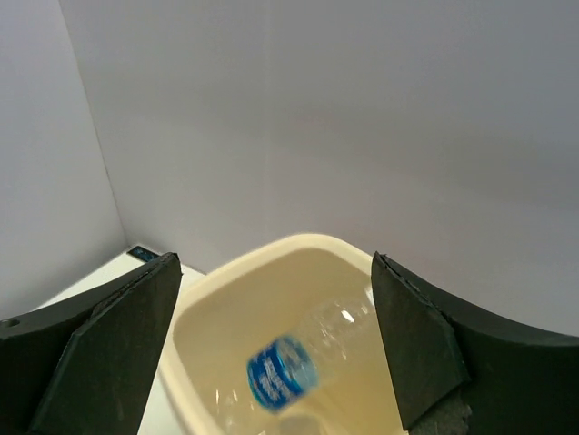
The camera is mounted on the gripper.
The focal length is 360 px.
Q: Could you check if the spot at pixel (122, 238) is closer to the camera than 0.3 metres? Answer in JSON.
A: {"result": false}
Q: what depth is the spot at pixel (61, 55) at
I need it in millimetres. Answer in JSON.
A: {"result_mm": 584}
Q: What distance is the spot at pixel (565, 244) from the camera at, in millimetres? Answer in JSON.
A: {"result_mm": 356}
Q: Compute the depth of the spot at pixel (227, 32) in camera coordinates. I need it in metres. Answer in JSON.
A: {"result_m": 0.44}
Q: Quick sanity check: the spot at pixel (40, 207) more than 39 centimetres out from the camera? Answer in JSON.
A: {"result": true}
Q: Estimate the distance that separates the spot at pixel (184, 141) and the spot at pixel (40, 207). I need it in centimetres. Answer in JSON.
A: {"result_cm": 30}
